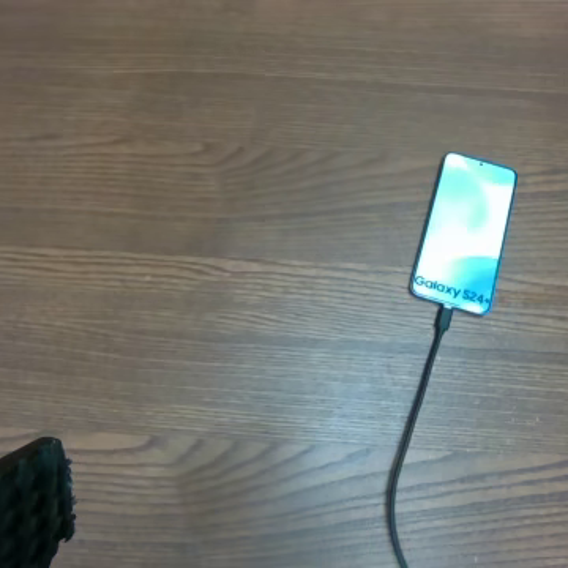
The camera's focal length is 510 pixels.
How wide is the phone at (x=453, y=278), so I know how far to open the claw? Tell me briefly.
The true width of the phone at (x=453, y=278) is 0.073 meters.
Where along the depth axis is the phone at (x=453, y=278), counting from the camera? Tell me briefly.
Along the camera's viewing axis, the phone at (x=453, y=278) is 0.474 meters out.
